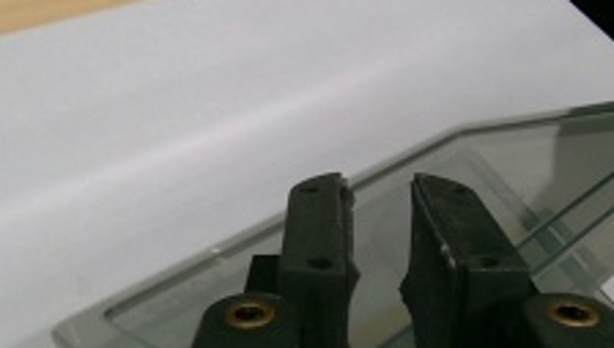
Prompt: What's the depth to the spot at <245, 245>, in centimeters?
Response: around 25.3cm

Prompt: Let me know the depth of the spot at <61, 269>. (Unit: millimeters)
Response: around 244mm

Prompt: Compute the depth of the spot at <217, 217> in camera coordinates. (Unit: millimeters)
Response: around 274mm

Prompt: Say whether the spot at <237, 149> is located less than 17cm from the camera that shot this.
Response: nope

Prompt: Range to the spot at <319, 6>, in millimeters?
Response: around 386mm

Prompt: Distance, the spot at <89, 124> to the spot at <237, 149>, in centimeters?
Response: around 7.0cm

